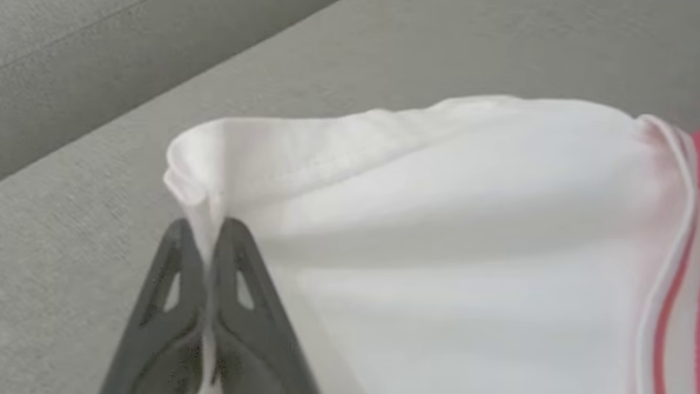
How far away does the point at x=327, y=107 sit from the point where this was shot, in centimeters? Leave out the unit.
26.8

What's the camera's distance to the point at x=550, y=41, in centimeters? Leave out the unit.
31.7

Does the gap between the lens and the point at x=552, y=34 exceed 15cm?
Yep.

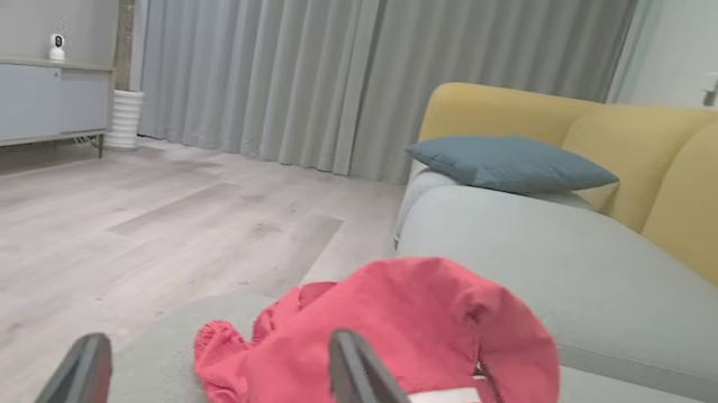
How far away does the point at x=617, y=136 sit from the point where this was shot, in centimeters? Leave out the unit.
213.7

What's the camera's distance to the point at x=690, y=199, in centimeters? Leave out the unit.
152.2

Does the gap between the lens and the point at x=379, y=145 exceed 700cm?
Nope.

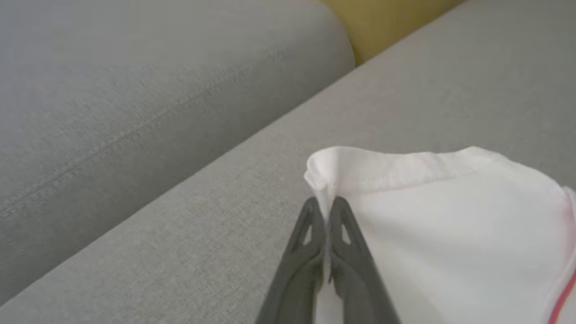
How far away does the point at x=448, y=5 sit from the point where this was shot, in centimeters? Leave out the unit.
47.5

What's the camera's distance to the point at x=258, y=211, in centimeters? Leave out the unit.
18.8

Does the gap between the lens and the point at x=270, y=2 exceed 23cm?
Yep.

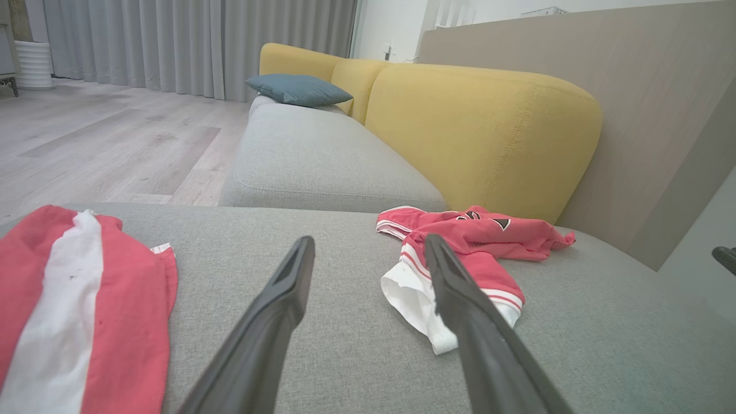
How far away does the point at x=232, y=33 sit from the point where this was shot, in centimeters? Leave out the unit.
294.8

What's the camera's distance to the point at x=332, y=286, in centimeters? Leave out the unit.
29.2

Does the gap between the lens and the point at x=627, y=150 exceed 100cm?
Nope.

